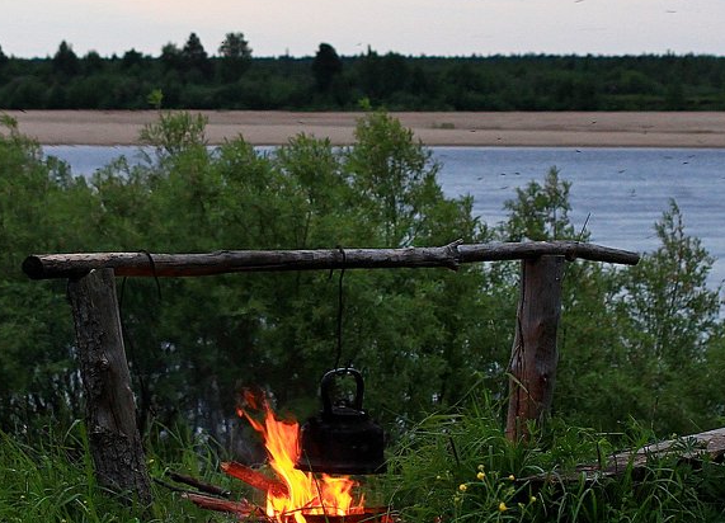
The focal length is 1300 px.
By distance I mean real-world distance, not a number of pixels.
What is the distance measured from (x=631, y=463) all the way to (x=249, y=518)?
164 centimetres

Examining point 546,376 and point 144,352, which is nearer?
point 546,376

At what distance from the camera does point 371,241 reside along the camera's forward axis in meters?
13.9

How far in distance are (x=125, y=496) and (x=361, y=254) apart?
61.4 inches

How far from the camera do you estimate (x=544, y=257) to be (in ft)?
21.9

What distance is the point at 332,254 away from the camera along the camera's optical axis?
594 centimetres

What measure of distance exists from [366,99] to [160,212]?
4.77 m

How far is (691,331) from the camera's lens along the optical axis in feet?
63.9

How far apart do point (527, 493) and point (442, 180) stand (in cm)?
7438

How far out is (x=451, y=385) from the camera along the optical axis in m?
14.7

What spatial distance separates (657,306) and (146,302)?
31.1 ft

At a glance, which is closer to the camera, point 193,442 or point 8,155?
point 193,442

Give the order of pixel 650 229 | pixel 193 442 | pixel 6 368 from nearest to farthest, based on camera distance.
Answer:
pixel 193 442 < pixel 6 368 < pixel 650 229

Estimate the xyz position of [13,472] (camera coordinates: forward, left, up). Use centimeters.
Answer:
(565, 155, -94)

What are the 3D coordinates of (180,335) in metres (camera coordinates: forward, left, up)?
(13.21, 1.86, -0.76)

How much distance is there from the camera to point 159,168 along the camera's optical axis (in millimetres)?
15209

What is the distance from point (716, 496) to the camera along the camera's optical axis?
5759 millimetres

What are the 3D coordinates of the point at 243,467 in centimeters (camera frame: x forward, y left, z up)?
(624, 58, -100)

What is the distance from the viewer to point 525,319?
266 inches

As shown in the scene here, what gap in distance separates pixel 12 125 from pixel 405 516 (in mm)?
12015

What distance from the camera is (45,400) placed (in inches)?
541

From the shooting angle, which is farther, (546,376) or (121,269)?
(546,376)

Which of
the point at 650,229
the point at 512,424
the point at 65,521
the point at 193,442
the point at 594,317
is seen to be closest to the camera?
the point at 65,521
